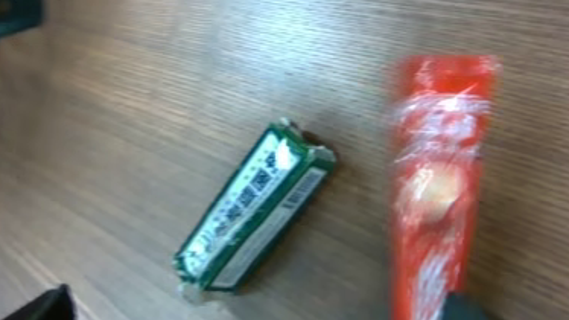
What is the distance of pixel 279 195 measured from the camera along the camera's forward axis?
23.7 cm

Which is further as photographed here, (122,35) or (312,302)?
(122,35)

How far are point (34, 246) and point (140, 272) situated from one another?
0.401 feet

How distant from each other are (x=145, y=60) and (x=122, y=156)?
0.069 meters

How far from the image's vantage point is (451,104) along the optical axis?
0.640 ft

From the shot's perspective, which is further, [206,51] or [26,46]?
[26,46]

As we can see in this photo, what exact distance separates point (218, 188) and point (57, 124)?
0.576 feet

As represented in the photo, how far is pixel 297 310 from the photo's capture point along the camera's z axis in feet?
0.849

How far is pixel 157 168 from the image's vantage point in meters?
0.321

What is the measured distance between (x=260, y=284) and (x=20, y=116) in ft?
0.916

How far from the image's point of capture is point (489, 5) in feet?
0.737

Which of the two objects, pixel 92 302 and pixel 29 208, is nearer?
pixel 92 302

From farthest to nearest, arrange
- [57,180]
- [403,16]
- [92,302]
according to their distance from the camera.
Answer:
[57,180]
[92,302]
[403,16]

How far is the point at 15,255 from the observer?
39.4 cm

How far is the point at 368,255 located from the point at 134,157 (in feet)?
0.578

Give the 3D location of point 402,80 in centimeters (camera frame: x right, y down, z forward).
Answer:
(5.7, -3.9, 24.2)

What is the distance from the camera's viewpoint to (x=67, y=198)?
1.202 ft

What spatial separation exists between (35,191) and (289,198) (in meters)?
0.251

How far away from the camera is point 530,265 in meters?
0.207

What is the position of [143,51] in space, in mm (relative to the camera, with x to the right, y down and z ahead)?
(-100, -77, 341)

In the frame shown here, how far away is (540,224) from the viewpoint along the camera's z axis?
0.207 meters

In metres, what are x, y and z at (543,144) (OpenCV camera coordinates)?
(0.106, -0.007, 0.209)

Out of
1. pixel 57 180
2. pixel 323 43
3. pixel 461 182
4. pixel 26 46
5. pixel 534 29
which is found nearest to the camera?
pixel 461 182
